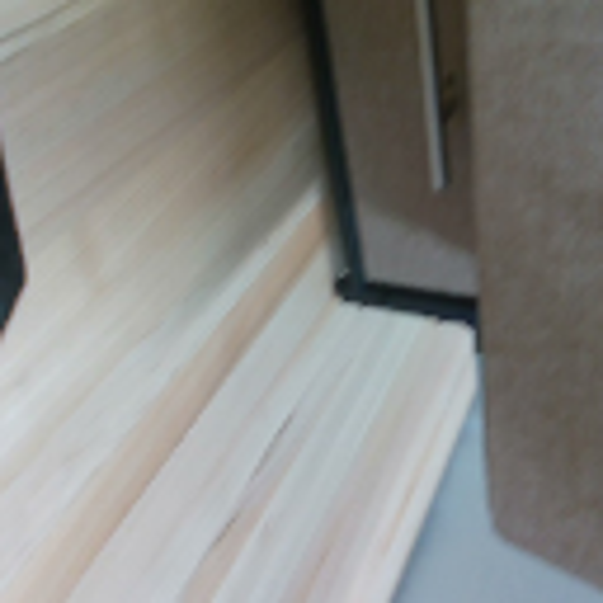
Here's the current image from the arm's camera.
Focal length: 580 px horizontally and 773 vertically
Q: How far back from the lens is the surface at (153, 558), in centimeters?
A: About 41.0 centimeters.
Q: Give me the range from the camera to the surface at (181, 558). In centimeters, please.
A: About 43.1 centimeters.
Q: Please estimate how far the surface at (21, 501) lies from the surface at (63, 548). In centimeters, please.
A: About 3.9 centimeters.
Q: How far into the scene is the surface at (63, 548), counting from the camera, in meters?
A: About 0.356 meters.
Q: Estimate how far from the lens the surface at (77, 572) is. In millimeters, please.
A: About 365 millimeters.
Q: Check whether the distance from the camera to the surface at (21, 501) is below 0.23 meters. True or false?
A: False.
